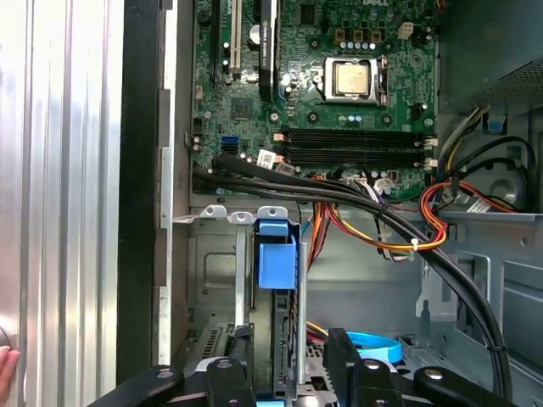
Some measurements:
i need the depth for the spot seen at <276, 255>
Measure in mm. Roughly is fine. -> 194 millimeters
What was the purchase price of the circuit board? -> The photo cannot show that.
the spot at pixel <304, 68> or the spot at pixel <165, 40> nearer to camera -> the spot at pixel <165, 40>
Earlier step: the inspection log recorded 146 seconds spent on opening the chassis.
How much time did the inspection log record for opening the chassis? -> The inspection log recorded 146 seconds for opening the chassis.
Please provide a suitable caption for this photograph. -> A gripper is positioned over an open computer chassis containing a green circuit board and bundled cables.
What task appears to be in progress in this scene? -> A robot or hand-held gripper appears to be working on the internal components of an open computer.
